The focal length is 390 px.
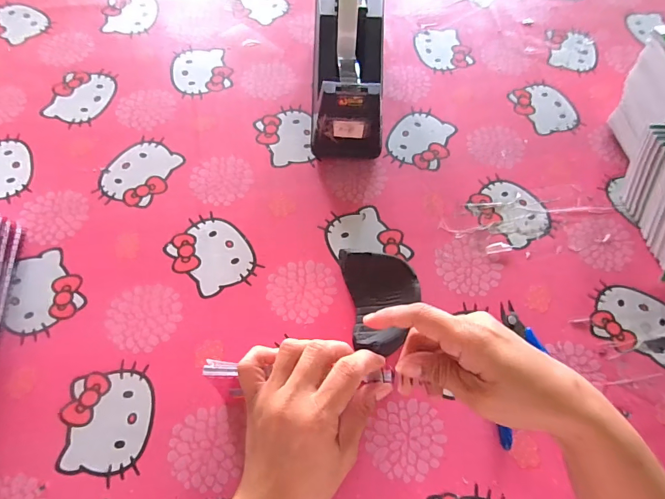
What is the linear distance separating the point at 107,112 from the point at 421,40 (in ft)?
1.354

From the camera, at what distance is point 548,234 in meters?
0.420

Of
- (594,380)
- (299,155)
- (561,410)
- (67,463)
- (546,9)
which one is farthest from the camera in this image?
(546,9)

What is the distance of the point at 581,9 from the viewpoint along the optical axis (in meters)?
0.581

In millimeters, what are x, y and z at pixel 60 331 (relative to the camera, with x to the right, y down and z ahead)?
(-248, 74, 359)

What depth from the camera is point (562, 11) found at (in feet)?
1.894

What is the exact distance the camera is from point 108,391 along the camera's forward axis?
1.114ft

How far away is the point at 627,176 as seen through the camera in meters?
0.437

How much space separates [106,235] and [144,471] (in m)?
0.223

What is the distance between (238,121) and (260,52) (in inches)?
4.76

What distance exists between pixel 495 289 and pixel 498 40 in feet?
1.214

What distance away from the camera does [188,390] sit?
340 millimetres

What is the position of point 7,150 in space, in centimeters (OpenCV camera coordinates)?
(-35.9, -10.9, 43.6)

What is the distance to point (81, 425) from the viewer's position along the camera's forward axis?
12.89 inches

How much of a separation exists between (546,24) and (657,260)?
366 mm

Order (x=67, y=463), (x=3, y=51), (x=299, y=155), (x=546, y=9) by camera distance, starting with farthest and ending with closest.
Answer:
(x=546, y=9) → (x=3, y=51) → (x=299, y=155) → (x=67, y=463)

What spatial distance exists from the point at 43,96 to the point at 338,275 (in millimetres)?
415

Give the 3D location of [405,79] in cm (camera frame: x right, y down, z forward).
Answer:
(9.3, -21.8, 50.6)

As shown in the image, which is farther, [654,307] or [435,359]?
[654,307]

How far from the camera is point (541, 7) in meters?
0.577

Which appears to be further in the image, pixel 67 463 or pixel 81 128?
pixel 81 128

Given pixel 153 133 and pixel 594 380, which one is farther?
pixel 153 133

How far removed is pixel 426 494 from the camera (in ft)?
1.046
